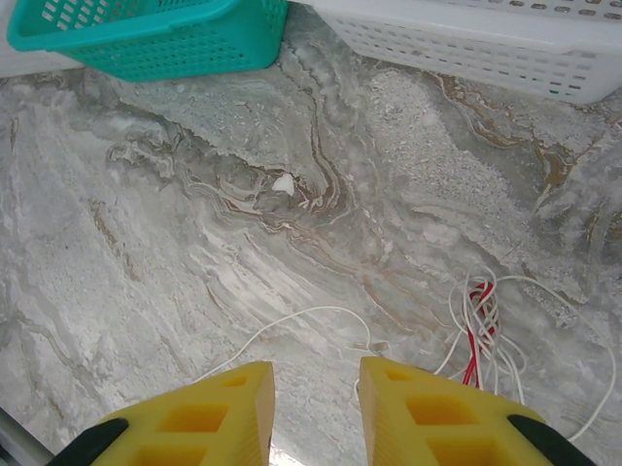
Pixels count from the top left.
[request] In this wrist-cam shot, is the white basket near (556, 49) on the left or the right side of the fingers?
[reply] For the white basket near (556, 49), it's right.
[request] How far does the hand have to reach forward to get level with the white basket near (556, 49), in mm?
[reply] 119 mm more.
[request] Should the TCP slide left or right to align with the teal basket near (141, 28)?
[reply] Left for the teal basket near (141, 28).
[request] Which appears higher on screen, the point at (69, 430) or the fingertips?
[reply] In the image, the fingertips appear higher than the point at (69, 430).
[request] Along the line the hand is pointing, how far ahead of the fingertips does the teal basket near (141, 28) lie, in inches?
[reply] The teal basket near (141, 28): 9.7 in.
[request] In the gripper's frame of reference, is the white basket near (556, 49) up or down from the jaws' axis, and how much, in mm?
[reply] Move 75 mm up.
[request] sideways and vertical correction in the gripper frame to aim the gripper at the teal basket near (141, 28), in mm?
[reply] The gripper should go 126 mm left and 91 mm up.
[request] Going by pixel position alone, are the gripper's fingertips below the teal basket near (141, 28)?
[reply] Yes.
